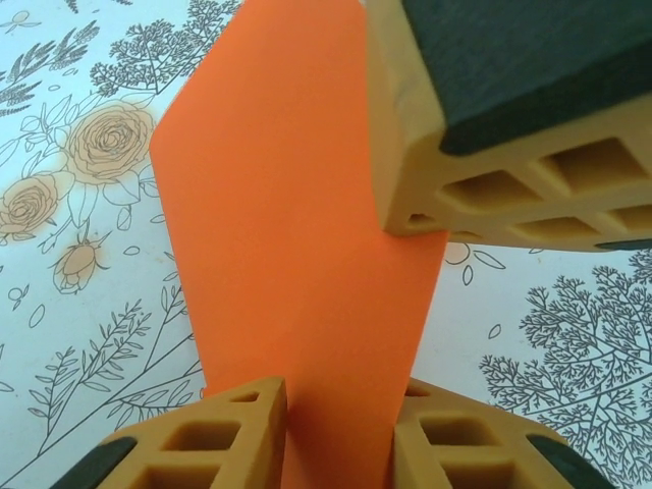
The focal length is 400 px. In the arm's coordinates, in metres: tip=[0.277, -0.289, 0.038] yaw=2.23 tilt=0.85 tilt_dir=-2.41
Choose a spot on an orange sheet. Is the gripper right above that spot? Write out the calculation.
Orange sheet: pixel (302, 294)
Spot straight below the gripper: (329, 394)
Gap right in the image ≈ -0.005 m
Gap up in the image ≈ 0.021 m
Image right, in the arm's axes = (cos(yaw), sin(yaw)) = (cos(2.23), sin(2.23)) = (-0.612, 0.790)
Image up, in the arm's axes = (-sin(yaw), cos(yaw)) = (-0.790, -0.612)
Move = gap right × image right + gap up × image up = -0.005 × (-0.612, 0.790) + 0.021 × (-0.790, -0.612) = (-0.014, -0.017) m
New position = tip + move = (0.277, -0.289) + (-0.014, -0.017) = (0.263, -0.306) m
Length of the move = √((-0.014)² + (-0.017)²) = 0.022 m
Lined up (within 0.02 m)? 0.022 ≥ 0.02, so no
